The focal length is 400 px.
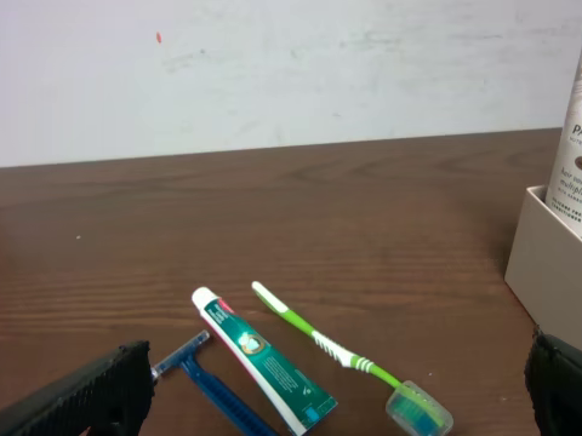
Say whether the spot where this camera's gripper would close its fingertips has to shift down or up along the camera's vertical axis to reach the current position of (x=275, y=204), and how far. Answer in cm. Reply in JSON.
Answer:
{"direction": "up", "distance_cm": 5.1}

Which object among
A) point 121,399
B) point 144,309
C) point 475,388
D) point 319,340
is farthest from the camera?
point 144,309

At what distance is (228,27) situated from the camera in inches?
20.70

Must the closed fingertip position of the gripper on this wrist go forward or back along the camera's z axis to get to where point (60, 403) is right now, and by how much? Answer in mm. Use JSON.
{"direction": "back", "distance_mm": 25}

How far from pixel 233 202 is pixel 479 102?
15.24 inches

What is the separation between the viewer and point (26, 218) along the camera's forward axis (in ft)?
1.699

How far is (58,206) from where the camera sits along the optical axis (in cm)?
53.3

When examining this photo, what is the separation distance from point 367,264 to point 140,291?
0.212 m

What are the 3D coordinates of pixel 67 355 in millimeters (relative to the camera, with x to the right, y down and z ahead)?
(-173, 107, 323)

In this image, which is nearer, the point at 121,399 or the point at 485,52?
the point at 121,399

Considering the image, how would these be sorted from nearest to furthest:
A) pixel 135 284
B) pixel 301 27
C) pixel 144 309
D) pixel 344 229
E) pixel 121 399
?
pixel 121 399, pixel 144 309, pixel 135 284, pixel 344 229, pixel 301 27

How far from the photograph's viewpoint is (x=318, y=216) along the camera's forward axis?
44.4cm

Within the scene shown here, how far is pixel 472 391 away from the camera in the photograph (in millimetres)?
247

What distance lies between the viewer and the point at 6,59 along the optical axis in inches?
22.36

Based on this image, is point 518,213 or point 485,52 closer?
point 518,213

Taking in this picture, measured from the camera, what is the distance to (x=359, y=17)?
0.507 m

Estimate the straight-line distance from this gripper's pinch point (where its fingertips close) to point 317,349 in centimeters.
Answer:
20.9

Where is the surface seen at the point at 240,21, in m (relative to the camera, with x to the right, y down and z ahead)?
(-0.064, -0.257, 0.521)

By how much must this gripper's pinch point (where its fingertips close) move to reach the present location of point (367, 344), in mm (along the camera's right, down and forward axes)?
(49, 61, 196)

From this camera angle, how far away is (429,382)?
0.845ft

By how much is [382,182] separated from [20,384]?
40.2cm

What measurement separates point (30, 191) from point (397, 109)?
531 millimetres

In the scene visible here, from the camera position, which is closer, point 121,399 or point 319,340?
point 121,399

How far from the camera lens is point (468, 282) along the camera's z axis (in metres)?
0.328

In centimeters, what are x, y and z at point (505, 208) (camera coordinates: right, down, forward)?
(23.7, -1.0, 41.3)

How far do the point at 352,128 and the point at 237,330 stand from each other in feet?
1.280

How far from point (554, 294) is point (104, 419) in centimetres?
27.0
